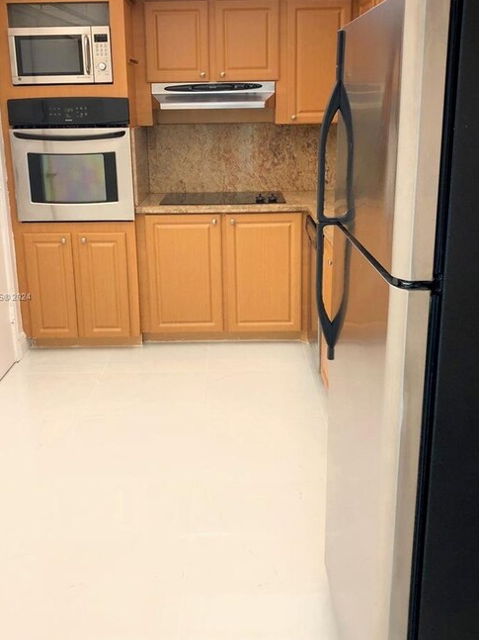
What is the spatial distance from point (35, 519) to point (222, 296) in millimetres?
2084

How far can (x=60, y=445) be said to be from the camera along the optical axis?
3188mm

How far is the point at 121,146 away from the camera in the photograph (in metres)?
4.01

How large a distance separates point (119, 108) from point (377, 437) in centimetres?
305

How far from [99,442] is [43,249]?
1487mm

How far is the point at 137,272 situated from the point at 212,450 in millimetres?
1536

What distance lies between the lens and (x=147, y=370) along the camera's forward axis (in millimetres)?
4071

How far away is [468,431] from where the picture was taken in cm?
134

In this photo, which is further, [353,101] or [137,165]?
[137,165]

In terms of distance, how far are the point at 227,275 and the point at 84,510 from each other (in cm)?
201

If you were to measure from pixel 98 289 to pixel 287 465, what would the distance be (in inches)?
73.6

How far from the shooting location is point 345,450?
1.83 metres

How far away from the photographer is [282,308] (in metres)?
4.38

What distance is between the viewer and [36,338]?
14.4 feet

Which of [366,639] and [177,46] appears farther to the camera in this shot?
[177,46]

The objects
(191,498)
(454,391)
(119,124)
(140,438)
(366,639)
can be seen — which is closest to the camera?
(454,391)

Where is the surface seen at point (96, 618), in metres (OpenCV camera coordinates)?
(-0.44, 0.91, 2.13)

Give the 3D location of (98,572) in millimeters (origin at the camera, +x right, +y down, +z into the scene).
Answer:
(-476, 846, 2328)

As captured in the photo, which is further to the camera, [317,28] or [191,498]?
[317,28]

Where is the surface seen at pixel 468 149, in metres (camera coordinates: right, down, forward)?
(0.40, -0.29, 1.19)

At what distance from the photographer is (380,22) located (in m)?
1.34

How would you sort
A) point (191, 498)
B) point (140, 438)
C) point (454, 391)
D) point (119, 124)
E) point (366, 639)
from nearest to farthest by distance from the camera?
1. point (454, 391)
2. point (366, 639)
3. point (191, 498)
4. point (140, 438)
5. point (119, 124)

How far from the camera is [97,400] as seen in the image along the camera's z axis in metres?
3.68
